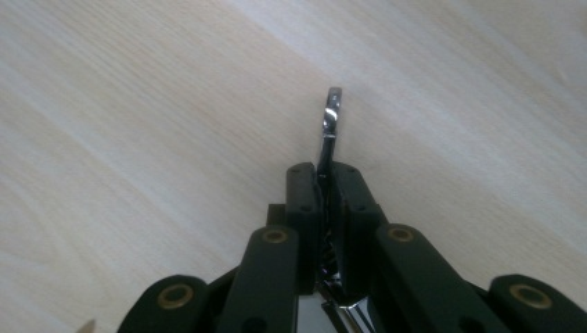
Q: depth from camera for the worktop @ (140, 104)
A: roughly 12.2cm
Q: i need the depth for the spot at (222, 169)
A: roughly 12.1cm
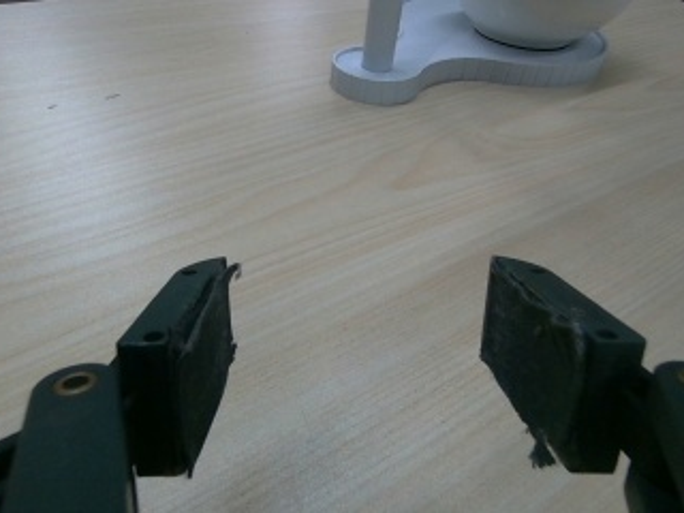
Q: depth from camera for the spot at (148, 135)
A: roughly 24.3cm
Q: i need the depth for the spot at (338, 84)
A: roughly 30.0cm
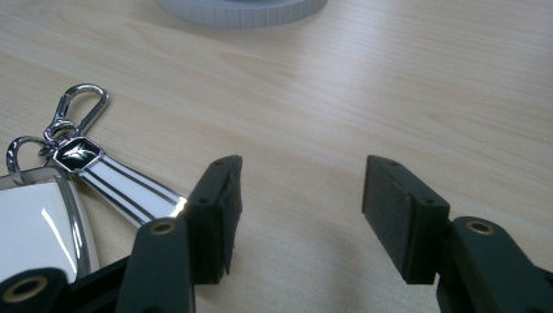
Q: depth from camera for the spot at (372, 240)
A: roughly 12.1cm
Q: i need the depth for the striped strap @ (127, 185)
A: roughly 12.2cm
